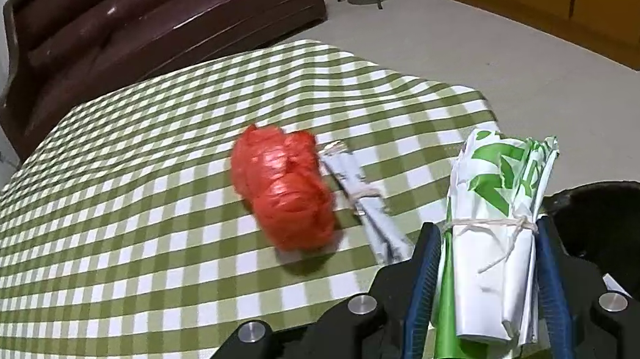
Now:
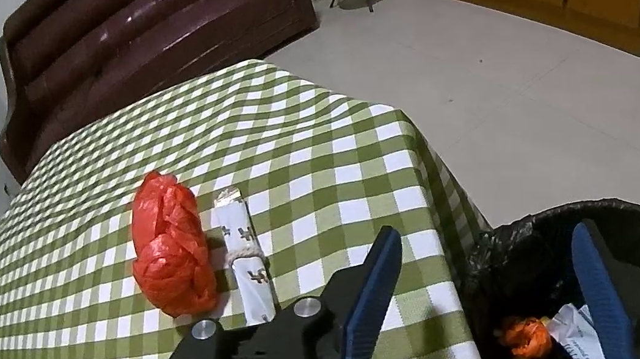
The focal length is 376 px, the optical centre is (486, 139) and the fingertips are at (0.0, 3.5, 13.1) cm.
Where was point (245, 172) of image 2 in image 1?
[343, 131]
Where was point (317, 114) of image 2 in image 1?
[395, 90]
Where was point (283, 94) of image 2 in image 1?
[353, 72]
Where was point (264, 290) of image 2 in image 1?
[391, 224]
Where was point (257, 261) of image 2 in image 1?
[380, 200]
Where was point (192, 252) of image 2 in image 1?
[322, 190]
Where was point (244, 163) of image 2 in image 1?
[339, 124]
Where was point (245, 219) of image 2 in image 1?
[358, 168]
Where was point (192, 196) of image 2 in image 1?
[313, 143]
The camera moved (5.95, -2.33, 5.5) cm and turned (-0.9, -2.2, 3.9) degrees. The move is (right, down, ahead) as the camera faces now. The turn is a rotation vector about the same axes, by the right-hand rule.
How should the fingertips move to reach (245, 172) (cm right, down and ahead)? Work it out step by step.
Match in image 1: (343, 131)
Lens distortion: too large to triangulate
Estimated depth ≈ 19.9 cm
Right of the camera ≈ -15.1 cm
Down from the camera ≈ 2.0 cm
Offset = (right, down, depth) - fingertips = (-15.1, 2.0, 19.9) - (0.0, 3.5, 13.1) = (-15.1, -1.5, 6.8) cm
Between the fingers? no
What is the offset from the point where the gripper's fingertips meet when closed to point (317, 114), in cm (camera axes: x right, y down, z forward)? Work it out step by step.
Match in image 1: (395, 90)
Lens distortion: too large to triangulate
Estimated depth ≈ 26.7 cm
Right of the camera ≈ -13.0 cm
Down from the camera ≈ -2.0 cm
Offset = (right, down, depth) - fingertips = (-13.0, -2.0, 26.7) - (0.0, 3.5, 13.1) = (-13.0, -5.5, 13.6) cm
Between the fingers? no
